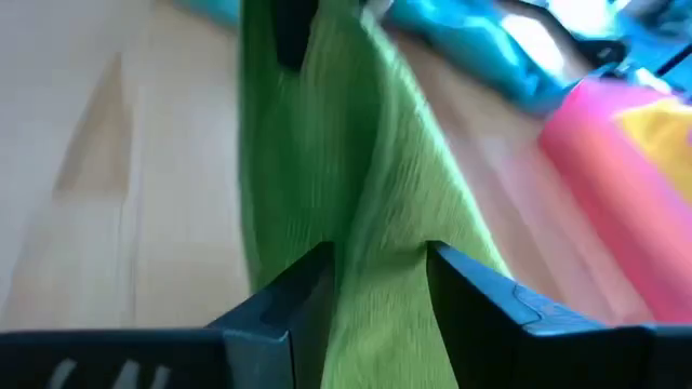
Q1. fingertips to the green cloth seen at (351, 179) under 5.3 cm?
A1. Yes

